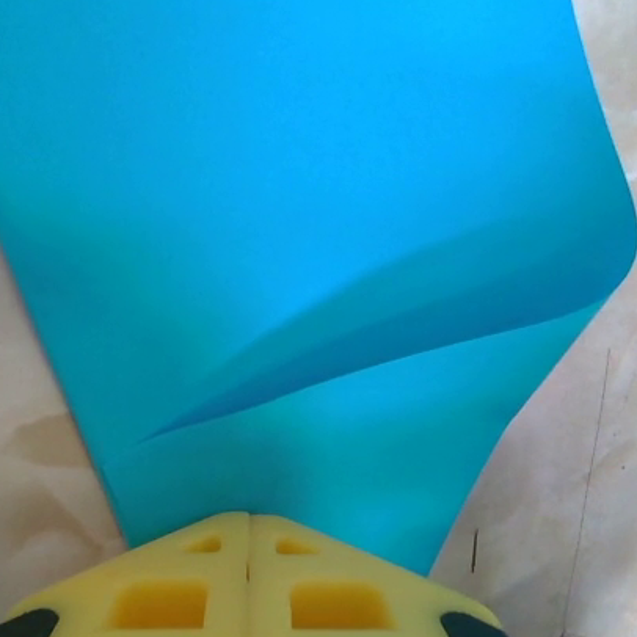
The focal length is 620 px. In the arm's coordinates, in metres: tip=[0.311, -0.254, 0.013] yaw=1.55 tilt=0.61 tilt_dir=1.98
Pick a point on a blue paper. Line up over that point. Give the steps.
Blue paper: at (302, 182)
Going straight down, the gripper lands at: (246, 542)
Error right in the picture ~ 0.006 m
Error up in the picture ~ 0.054 m
Picture right, in the arm's axes = (cos(yaw), sin(yaw)) = (cos(1.55), sin(1.55)) = (0.021, 1.000)
Picture up, in the arm's axes = (-sin(yaw), cos(yaw)) = (-1.000, 0.021)
Move = error right * picture right + error up * picture up = 0.006 * (0.021, 1.000) + 0.054 * (-1.000, 0.021) = (-0.054, 0.007) m
Target = tip + move = (0.311, -0.254) + (-0.054, 0.007) = (0.257, -0.247) m
Length of the move = sqrt((-0.054)**2 + 0.007**2) = 0.054 m
Lined up already (within 0.02 m)? 0.054 >= 0.02, so no
